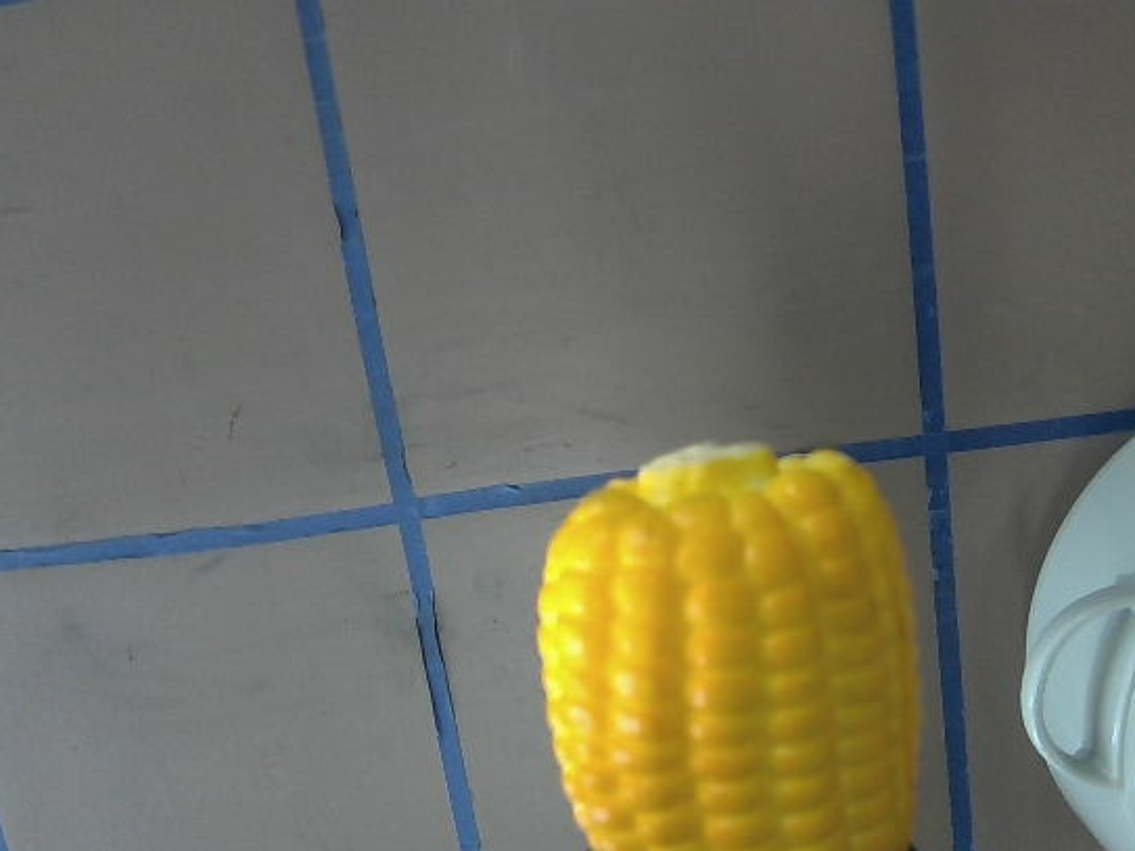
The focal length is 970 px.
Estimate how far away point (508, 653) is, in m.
0.455
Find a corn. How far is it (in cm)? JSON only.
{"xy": [732, 695], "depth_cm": 10.9}
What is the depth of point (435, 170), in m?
0.407
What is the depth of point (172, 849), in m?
0.483
